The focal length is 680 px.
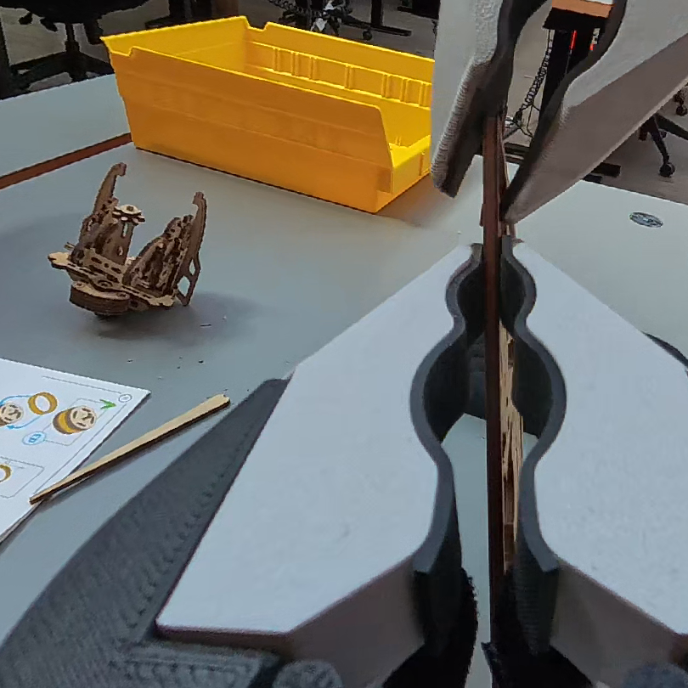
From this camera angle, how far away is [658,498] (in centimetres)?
7.2

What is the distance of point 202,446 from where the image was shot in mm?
92

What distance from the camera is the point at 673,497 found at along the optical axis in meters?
0.072

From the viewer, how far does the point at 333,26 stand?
4263 millimetres

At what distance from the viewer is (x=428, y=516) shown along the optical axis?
7.6cm

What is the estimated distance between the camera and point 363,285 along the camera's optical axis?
0.530m

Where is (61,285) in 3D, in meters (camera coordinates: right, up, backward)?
(-0.179, 0.041, -0.515)

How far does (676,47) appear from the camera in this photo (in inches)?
4.50

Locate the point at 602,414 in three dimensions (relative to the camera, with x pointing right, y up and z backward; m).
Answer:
(0.034, -0.009, -0.084)

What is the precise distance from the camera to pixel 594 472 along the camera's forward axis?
77mm

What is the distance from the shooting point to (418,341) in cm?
10.3
